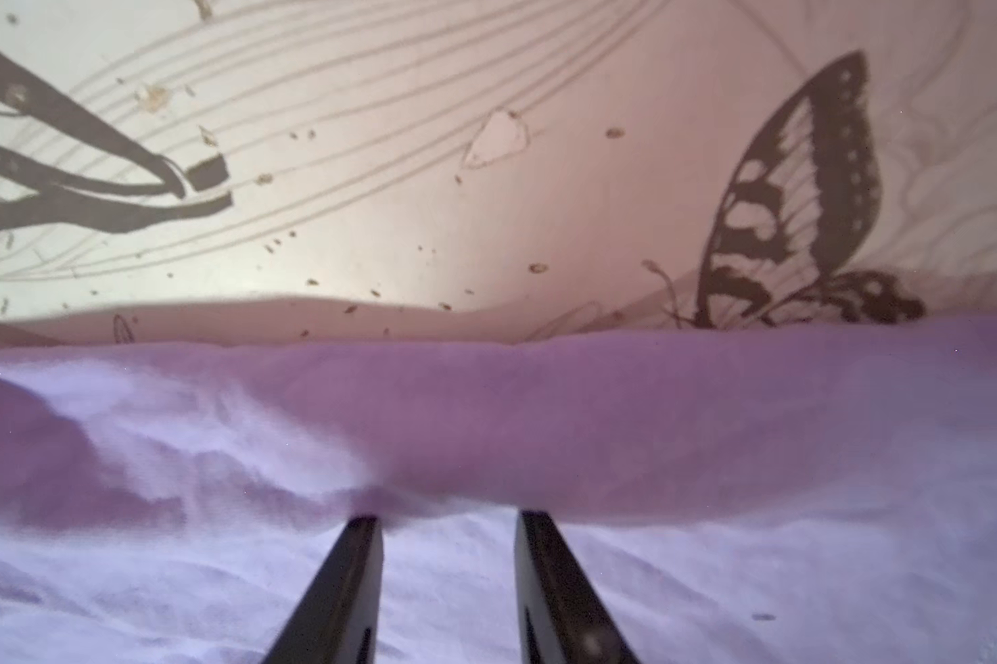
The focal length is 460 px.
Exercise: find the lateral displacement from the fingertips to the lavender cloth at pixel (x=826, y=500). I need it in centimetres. 7.2 to the right
